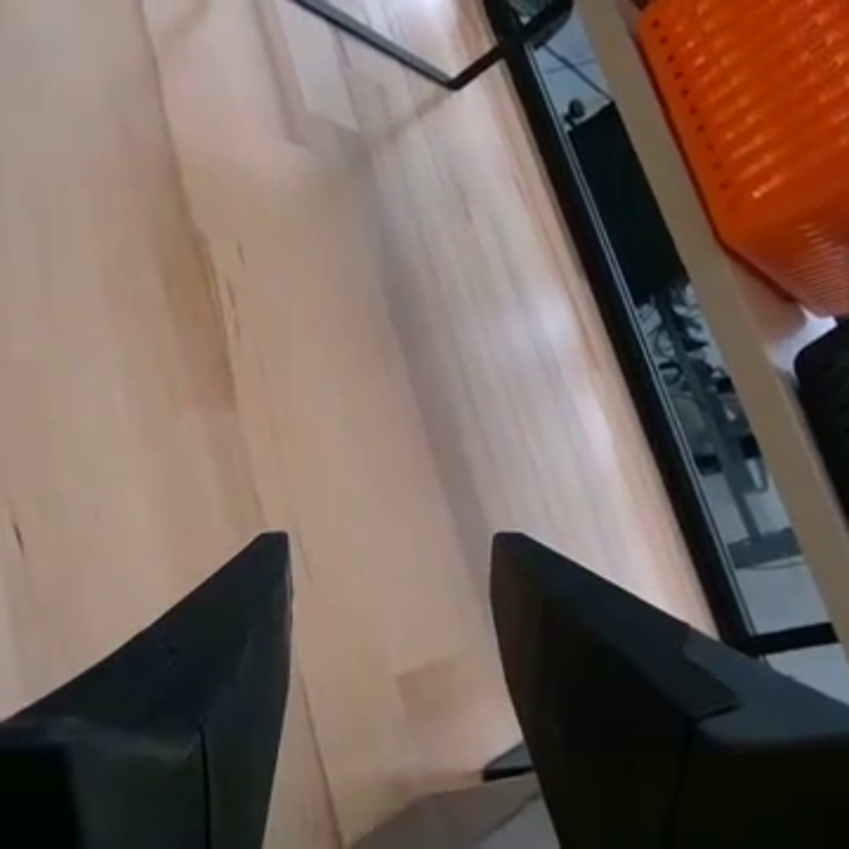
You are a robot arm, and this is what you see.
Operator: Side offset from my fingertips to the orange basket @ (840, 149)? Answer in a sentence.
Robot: My estimate is 13.2cm right.
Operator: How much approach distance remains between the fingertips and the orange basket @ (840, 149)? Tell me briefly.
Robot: Roughly 13.0cm.
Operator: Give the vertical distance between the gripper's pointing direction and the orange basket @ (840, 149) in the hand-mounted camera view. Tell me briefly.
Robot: 5.4cm up.
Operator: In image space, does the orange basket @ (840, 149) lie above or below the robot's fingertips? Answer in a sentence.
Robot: The orange basket @ (840, 149) appears above the robot's fingertips in the shot.
